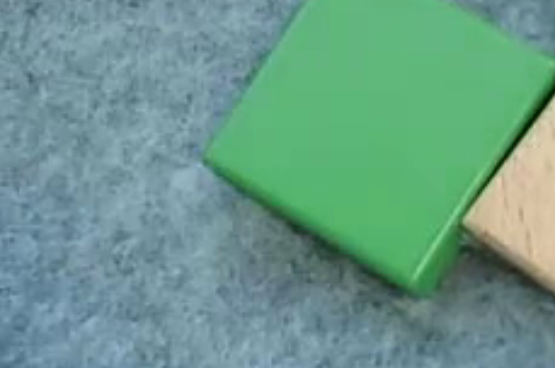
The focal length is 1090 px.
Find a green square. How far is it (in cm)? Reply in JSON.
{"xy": [388, 102], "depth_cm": 14.1}
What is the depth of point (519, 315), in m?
0.142
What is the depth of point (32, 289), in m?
0.162
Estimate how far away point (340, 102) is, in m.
0.142
